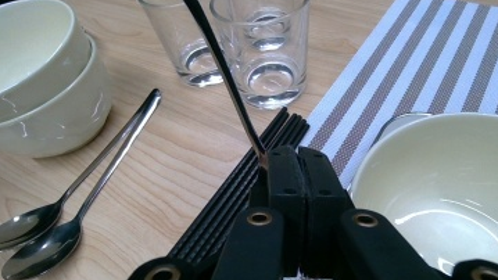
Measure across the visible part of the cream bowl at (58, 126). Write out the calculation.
Physical size ≈ 9.5 cm
Edge pixels: (10, 153), (107, 74)
Size in the image = sqrt((107 - 10)^2 + (153 - 74)^2) = 125 px
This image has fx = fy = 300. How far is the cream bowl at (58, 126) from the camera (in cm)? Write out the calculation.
Distance = focal length * physical size / size in the image = 300 * 9.5 / 125 = 22.8 cm
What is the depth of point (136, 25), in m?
0.382
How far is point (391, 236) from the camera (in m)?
0.067
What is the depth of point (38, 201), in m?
0.240
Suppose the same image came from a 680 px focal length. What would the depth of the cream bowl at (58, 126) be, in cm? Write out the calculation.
Distance = focal length * physical size / size in the image = 680 * 9.5 / 125 = 51.7 cm
